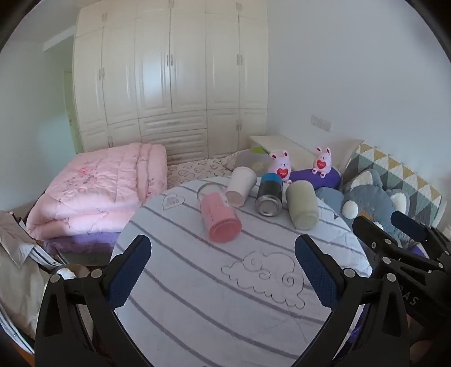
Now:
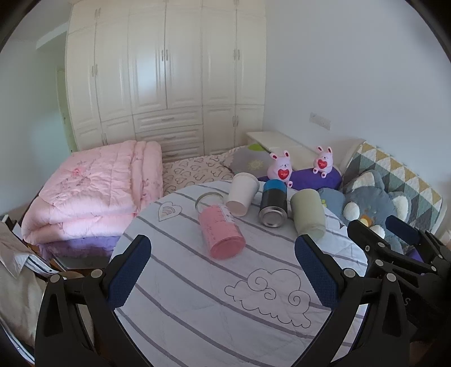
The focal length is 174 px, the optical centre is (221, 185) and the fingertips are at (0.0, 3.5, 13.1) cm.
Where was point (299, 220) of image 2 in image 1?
[293, 209]
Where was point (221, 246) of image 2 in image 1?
[219, 228]
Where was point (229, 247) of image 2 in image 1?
[227, 230]
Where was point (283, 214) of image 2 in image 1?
[278, 203]
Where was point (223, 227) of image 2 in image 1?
[221, 211]
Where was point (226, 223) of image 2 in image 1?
[224, 208]
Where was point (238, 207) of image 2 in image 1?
[237, 196]
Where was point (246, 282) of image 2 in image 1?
[241, 262]
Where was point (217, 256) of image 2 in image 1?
[215, 240]
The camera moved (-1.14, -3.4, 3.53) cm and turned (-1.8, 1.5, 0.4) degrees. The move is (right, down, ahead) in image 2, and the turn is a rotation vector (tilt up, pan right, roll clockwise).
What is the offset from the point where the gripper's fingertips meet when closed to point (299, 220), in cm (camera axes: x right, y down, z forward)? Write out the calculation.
Match in image 1: (293, 209)
Lens distortion: too large to triangulate
Depth: about 33.1 cm
Right of the camera: about 16.3 cm
Down from the camera: about 7.2 cm
Offset = (right, down, depth) - fingertips = (16.3, 7.2, 33.1) - (0.0, 3.5, 13.1) = (16.3, 3.7, 20.0) cm
Between the fingers? no
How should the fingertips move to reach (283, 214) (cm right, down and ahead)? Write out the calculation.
Match in image 1: (278, 203)
Lens distortion: too large to triangulate
Depth: about 34.5 cm
Right of the camera: about 13.0 cm
Down from the camera: about 6.0 cm
Offset = (right, down, depth) - fingertips = (13.0, 6.0, 34.5) - (0.0, 3.5, 13.1) = (13.0, 2.5, 21.4) cm
Between the fingers? no
